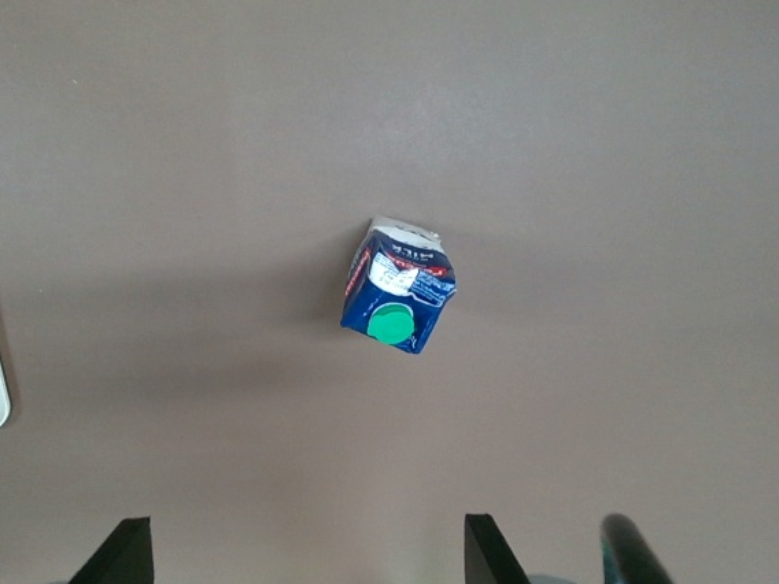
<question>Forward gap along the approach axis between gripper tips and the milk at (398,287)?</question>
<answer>Approximately 8.9 in.</answer>
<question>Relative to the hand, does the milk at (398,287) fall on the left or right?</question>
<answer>Confirmed: right.</answer>
